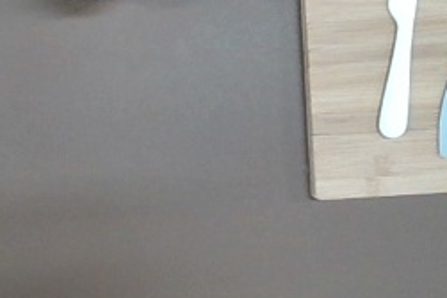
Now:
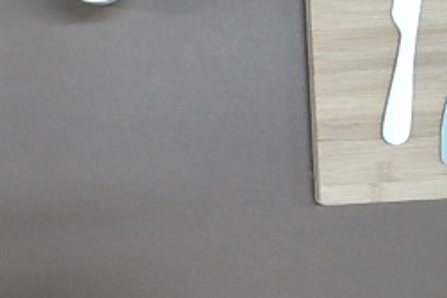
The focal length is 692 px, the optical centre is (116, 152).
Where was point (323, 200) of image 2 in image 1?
[318, 195]
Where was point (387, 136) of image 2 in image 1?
[383, 129]
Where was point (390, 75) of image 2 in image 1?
[387, 68]
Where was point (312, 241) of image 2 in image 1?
[308, 236]
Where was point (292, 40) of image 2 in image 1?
[287, 32]
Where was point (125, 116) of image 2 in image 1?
[118, 111]
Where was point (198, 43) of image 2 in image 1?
[191, 37]
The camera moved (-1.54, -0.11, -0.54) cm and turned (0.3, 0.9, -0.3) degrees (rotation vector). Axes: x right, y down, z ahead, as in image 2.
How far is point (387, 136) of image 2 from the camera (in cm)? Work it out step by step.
Match in image 1: (383, 129)
Lens distortion: small
Corrected for the turn = (383, 129) rotated by (-0.3, -0.9, 0.3) degrees = (371, 134)
Shift in x = 371 - 387 = -16 px
Pixels from centre = 371 - 116 = 255 px
Depth = (focal length * move right - pixels from centre * move ahead) / shift = (692 * (-1.54) - 255 * (-0.54)) / (-16) = (-1065.68 - (-137.7)) / (-16) = -927.98 / (-16) = 58.0 cm
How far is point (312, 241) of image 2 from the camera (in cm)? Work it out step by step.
Match in image 1: (308, 236)
Lens distortion: small
Corrected for the turn = (308, 236) rotated by (-0.3, -0.9, 0.3) degrees = (296, 240)
Shift in x = 296 - 312 = -16 px
Pixels from centre = 296 - 116 = 180 px
Depth = (focal length * move right - pixels from centre * move ahead) / shift = (692 * (-1.54) - 180 * (-0.54)) / (-16) = (-1065.68 - (-97.2)) / (-16) = -968.48 / (-16) = 60.5 cm
